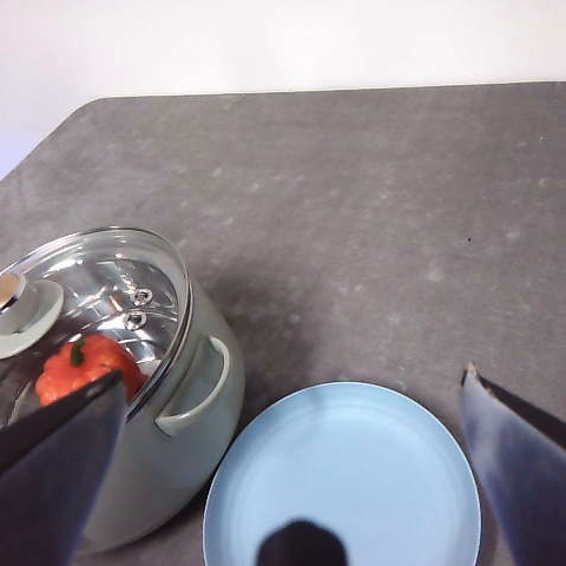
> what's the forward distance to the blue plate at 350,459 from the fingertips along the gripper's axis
0.227 metres
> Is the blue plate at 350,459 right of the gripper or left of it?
right
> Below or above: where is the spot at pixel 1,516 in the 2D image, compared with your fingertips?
below
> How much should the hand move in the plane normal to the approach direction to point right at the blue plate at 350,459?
right by 0.046 metres; down by 0.212 metres
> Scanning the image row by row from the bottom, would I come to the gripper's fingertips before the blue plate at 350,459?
no
